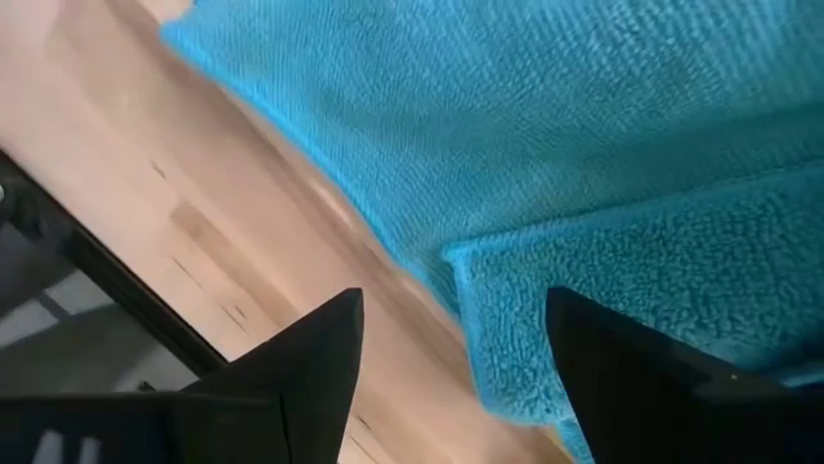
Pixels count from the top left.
Operator: In the wrist cam, what up/down offset separates the end effector's pointing axis from the teal towel at (561, 142)? Use cm. Use a full sentence.
Robot: In the end effector frame, the vertical misalignment between the approach axis and the teal towel at (561, 142) is 3.8 centimeters up.
Operator: how far do the fingers have to go forward to get to the teal towel at (561, 142)
Use cm. Use a full sentence.
Robot: The approach depth from the fingertips to the teal towel at (561, 142) is about 2.5 centimeters.
Operator: The gripper must shift which way to line up with the teal towel at (561, 142), left or right? Use a full sentence.
Robot: Compared with the jaws, the teal towel at (561, 142) is off to the right.
